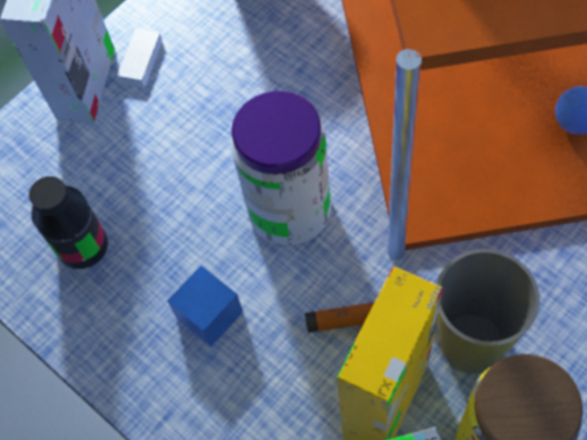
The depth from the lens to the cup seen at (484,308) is 75.6 centimetres.
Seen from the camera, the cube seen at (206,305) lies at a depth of 75.1 centimetres.
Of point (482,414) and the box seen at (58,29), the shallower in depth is point (482,414).
